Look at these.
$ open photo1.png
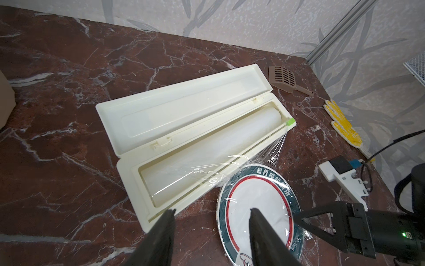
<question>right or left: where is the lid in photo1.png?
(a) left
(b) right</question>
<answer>a</answer>
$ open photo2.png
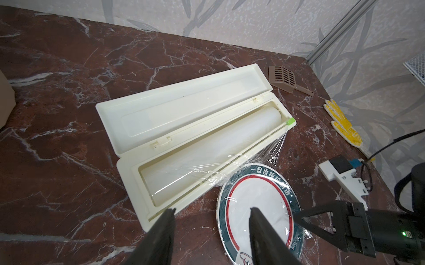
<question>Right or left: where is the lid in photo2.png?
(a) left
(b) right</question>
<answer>a</answer>
